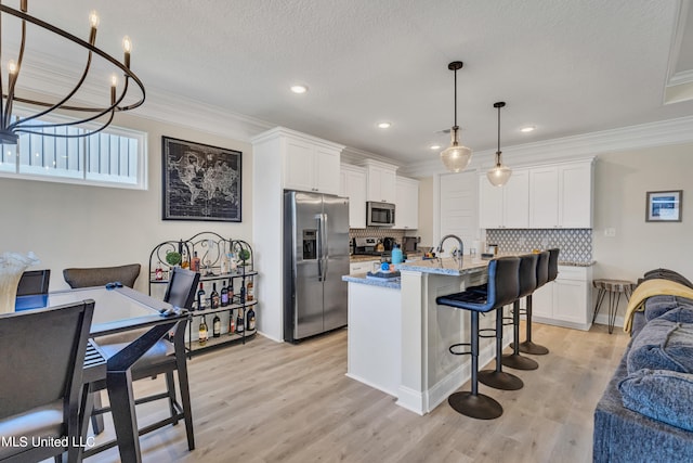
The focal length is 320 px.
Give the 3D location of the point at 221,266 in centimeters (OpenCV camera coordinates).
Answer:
(-146, 41, 379)

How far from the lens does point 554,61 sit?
2713 mm

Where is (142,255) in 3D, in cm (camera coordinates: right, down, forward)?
(-212, 25, 338)

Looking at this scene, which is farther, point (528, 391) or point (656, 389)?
point (528, 391)

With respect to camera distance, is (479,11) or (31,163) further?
(31,163)

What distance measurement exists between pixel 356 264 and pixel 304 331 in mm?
1303

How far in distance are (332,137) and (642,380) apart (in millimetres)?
4535

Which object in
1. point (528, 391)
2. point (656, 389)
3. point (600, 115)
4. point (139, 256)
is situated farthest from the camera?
point (600, 115)

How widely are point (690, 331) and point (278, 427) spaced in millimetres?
2262

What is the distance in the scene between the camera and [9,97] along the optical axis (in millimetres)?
1442

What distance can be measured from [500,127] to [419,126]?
1.11 meters

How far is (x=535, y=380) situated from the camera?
2.86 m

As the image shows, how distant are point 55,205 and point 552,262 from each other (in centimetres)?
468

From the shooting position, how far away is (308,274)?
12.8 feet

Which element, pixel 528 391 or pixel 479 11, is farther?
pixel 528 391

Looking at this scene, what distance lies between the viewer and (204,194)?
381 cm

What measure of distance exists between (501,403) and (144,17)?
378 cm

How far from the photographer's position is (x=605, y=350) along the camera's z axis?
3555 mm

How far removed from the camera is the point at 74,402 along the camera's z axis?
1.15 metres

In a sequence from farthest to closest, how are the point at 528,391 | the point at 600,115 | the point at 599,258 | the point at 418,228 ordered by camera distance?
the point at 418,228 > the point at 599,258 > the point at 600,115 > the point at 528,391

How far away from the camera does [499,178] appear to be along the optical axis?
12.1 feet

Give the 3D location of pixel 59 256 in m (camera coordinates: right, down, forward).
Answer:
(-2.55, 0.22, 2.87)

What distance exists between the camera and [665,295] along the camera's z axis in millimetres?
2191
